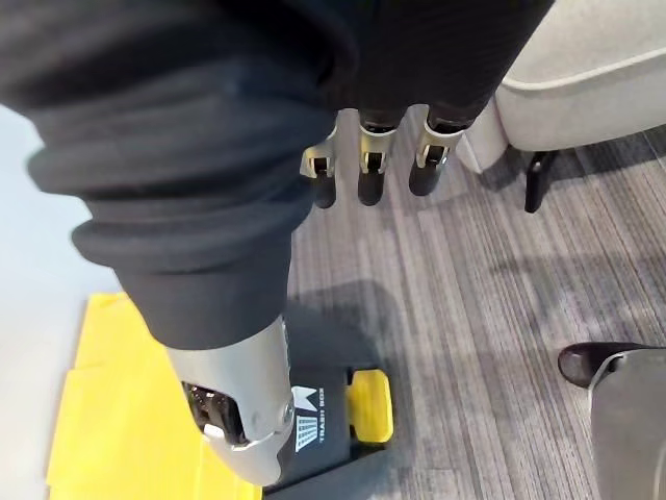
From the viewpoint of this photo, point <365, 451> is 20 inches away.
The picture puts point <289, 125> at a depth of 2 inches.
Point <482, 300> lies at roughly 22 inches from the camera.
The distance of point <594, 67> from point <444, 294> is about 16 inches.
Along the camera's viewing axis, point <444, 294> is 24 inches out.
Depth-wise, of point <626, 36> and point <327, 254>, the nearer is point <626, 36>.
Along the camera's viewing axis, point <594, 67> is 11 inches out.
